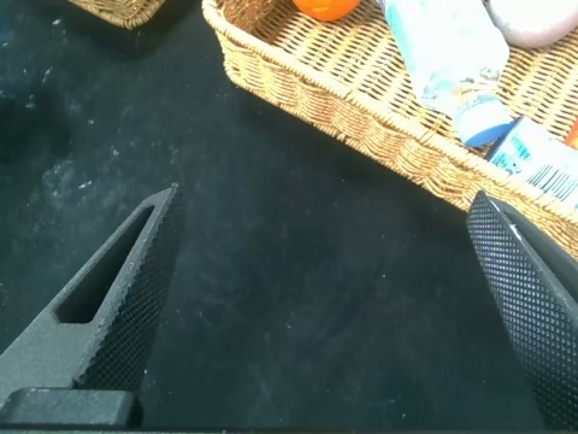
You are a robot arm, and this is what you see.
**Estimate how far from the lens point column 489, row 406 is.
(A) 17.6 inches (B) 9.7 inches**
(B) 9.7 inches

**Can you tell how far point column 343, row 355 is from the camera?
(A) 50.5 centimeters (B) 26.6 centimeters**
(B) 26.6 centimeters

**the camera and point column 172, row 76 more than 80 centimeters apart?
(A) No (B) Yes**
(A) No

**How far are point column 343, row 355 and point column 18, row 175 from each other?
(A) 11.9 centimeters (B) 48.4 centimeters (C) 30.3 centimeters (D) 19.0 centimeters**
(C) 30.3 centimeters

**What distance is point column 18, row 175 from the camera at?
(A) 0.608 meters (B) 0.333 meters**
(B) 0.333 meters

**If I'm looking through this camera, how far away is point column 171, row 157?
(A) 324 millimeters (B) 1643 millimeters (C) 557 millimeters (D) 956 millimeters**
(A) 324 millimeters

